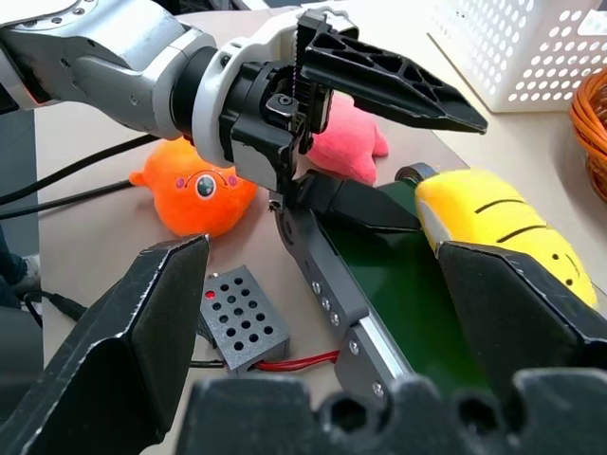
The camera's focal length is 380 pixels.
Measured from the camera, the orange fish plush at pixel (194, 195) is 10.6 inches away.
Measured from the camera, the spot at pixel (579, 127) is 13.6 inches away.
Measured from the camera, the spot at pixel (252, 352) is 8.4 inches away.
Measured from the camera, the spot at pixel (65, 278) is 10.2 inches away.
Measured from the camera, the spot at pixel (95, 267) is 10.5 inches away.
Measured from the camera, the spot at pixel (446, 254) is 3.9 inches away.
